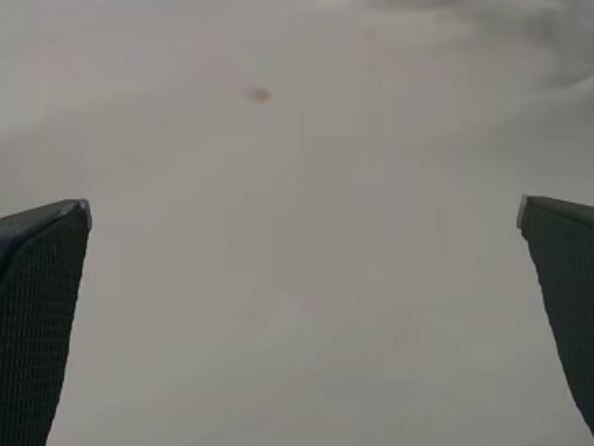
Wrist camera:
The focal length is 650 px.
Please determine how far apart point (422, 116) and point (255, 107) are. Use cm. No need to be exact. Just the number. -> 7
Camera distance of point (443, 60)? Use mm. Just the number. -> 301
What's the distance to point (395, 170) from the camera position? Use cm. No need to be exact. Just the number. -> 25
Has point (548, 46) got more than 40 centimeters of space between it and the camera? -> nope
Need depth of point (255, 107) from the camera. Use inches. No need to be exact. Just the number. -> 11
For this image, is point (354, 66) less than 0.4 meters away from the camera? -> yep
